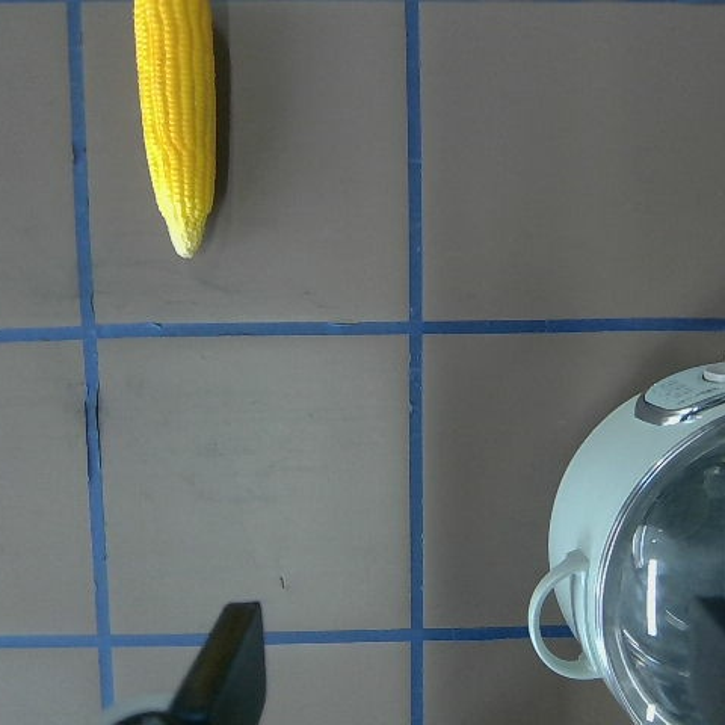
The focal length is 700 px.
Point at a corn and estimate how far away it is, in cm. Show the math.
Position in the image: (172, 29)
Edges: (143, 130), (214, 125)
Apparent size = sqrt((214 - 143)^2 + (130 - 125)^2) = 71 px
True size ≈ 4.6 cm
Depth = focal length * true size / apparent size = 700 * 4.6 / 71 = 45.4 cm
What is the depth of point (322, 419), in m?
0.523
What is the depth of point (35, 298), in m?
0.509
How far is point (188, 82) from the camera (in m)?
0.464
